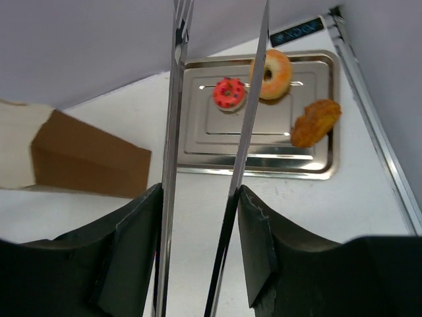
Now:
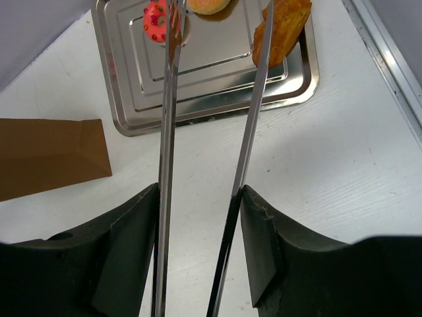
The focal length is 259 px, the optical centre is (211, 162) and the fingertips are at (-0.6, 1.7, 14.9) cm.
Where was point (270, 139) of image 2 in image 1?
[292, 202]
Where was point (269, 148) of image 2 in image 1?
[289, 209]
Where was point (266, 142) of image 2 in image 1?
[287, 203]
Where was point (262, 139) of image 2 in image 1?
[285, 200]
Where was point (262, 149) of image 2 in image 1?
[283, 209]
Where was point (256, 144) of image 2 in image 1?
[279, 203]
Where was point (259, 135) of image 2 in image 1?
[283, 197]
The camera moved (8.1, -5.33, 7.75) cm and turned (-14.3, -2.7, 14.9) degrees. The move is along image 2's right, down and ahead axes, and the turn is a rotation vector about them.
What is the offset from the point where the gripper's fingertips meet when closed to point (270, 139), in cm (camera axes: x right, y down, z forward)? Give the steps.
Same point in image 1: (292, 202)
Lens distortion: small
Without the rotation = (292, 202) rotated by (14.3, 2.7, -14.9) degrees = (305, 114)
Disparity in x = 305 - 270 = 35 px
Pixels from centre = 305 - 211 = 94 px
Depth = (focal length · move right - pixels from centre · move ahead) / disparity = (259 · 8.1 - 94 · 7.75) / 35 = (2097.9 - 728.5) / 35 = 1369.4 / 35 = 39.1 cm
Right of the camera = (x - centre x) · depth / focal length = (270 - 211) · 39.1 / 259 = 8.9 cm
Down from the camera = (y - centre y) · depth / focal length = (139 - 162) · 39.1 / 259 = -3.5 cm
From the fingertips = (right, down, depth) - fingertips = (8.9, -3.5, 39.1) - (-0.6, 1.7, 14.9) = (9.5, -5.2, 24.2) cm
Would the fingertips close on that exact spot? no
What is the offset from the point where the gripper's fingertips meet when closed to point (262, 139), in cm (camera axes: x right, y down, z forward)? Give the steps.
Same point in image 1: (285, 200)
Lens distortion: small
Without the rotation = (285, 200) rotated by (14.3, 2.7, -14.9) degrees = (298, 113)
Disparity in x = 298 - 262 = 36 px
Pixels from centre = 298 - 211 = 87 px
Depth = (focal length · move right - pixels from centre · move ahead) / disparity = (259 · 8.1 - 87 · 7.75) / 36 = (2097.9 - 674.25) / 36 = 1423.65 / 36 = 39.5 cm
Right of the camera = (x - centre x) · depth / focal length = (262 - 211) · 39.5 / 259 = 7.8 cm
Down from the camera = (y - centre y) · depth / focal length = (139 - 162) · 39.5 / 259 = -3.5 cm
From the fingertips = (right, down, depth) - fingertips = (7.8, -3.5, 39.5) - (-0.6, 1.7, 14.9) = (8.4, -5.2, 24.6) cm
Would the fingertips close on that exact spot? no
